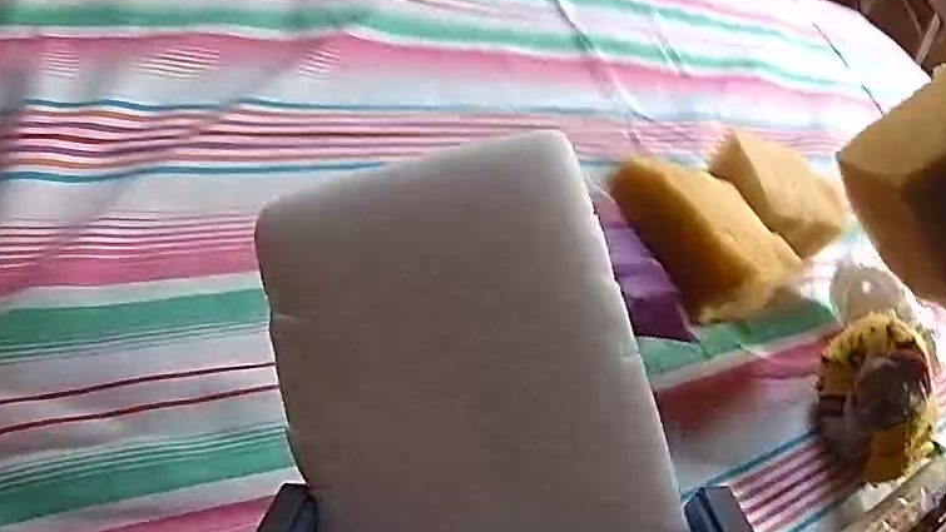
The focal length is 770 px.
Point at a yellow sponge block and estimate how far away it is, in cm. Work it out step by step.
Location: (724, 264)
Edge pixels: (628, 161), (764, 306)
Size in pixels = √((764 − 628)² + (306 − 161)²) = 199 px
True size ≈ 7.9 cm
Distance = focal length × true size / size in pixels = 770 × 7.9 / 199 = 30.6 cm
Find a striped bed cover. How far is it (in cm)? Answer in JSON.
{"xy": [8, 89], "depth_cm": 21.5}
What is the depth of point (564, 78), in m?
0.38
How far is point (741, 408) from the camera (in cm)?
29.5
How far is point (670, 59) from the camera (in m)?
0.44
